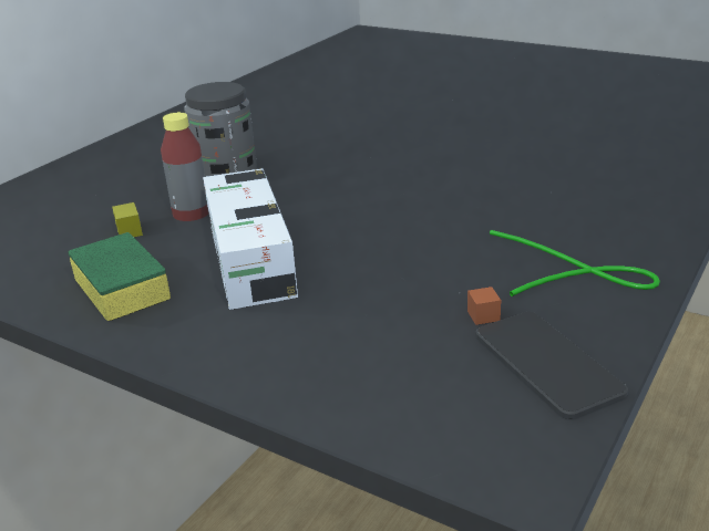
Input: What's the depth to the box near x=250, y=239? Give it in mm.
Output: 848 mm.
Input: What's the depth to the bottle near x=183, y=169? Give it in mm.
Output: 1014 mm.
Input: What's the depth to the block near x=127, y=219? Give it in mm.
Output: 1004 mm.
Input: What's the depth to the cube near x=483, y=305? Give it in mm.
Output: 804 mm.
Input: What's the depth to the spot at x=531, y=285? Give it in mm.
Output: 865 mm.
